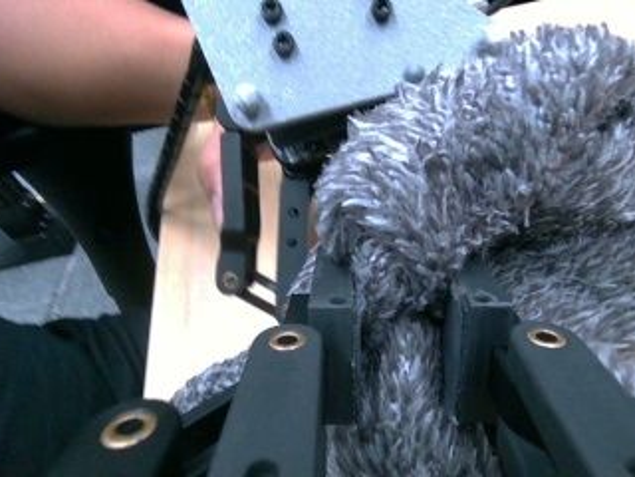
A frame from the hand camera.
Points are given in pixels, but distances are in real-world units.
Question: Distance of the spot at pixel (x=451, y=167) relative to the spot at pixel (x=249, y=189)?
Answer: Around 8 centimetres.

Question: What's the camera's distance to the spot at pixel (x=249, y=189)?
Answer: Around 14 centimetres.

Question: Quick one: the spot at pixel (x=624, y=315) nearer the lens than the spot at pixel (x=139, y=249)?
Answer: Yes.

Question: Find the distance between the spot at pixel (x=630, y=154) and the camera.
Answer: Around 8 centimetres.

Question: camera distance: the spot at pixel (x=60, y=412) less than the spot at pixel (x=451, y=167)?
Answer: No.

